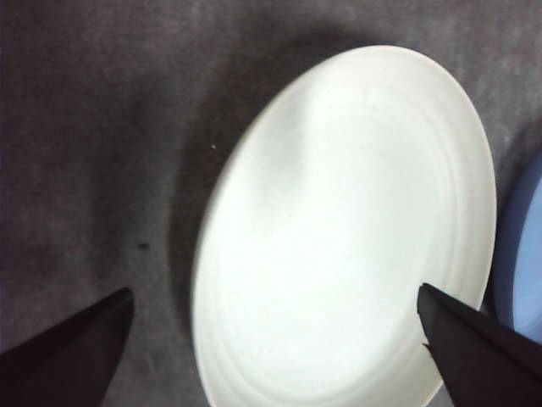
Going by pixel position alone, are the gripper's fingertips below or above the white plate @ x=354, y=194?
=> In the photo, the gripper's fingertips are below the white plate @ x=354, y=194.
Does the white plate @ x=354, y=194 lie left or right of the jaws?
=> Right, judging by the image.
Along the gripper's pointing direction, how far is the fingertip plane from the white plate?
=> The white plate is 89 millimeters ahead.
